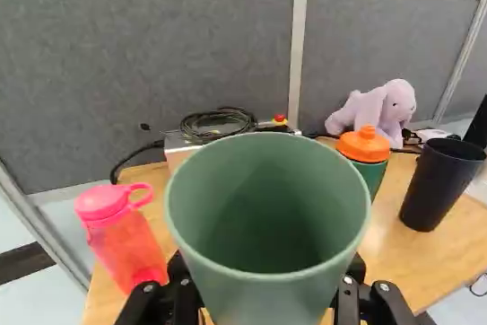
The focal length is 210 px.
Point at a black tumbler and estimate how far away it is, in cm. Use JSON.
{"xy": [448, 162], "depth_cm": 34.3}
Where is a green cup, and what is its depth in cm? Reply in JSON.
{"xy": [266, 209], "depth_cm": 14.2}
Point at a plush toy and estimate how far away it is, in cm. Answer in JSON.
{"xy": [386, 107], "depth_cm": 64.5}
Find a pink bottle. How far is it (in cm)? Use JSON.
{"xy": [119, 234], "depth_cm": 25.5}
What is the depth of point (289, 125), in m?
0.630
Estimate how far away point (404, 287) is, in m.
0.343
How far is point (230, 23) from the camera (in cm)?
57.4
